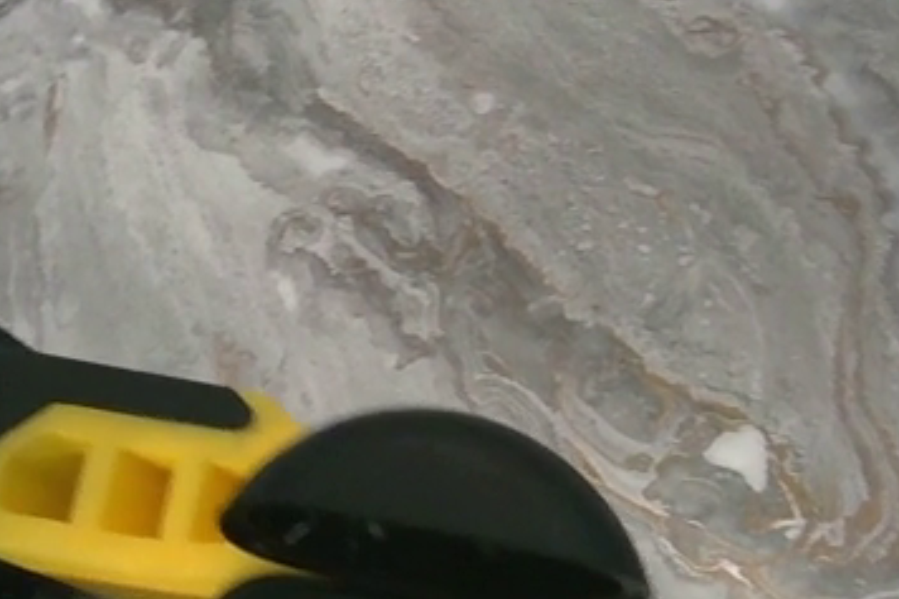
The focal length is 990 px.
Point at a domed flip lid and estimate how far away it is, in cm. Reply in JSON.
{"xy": [433, 506], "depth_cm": 10.1}
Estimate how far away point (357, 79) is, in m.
0.449
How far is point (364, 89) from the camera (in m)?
0.445
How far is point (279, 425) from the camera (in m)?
0.128
